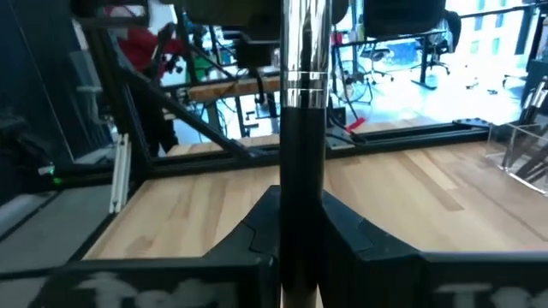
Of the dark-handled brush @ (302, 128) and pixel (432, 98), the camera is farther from pixel (432, 98).
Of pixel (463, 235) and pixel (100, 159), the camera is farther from pixel (100, 159).
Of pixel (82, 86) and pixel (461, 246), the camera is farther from pixel (82, 86).
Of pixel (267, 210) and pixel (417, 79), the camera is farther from pixel (417, 79).
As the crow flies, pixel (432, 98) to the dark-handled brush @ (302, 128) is 12.4 ft.
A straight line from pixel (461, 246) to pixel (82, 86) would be 10.4 ft long.
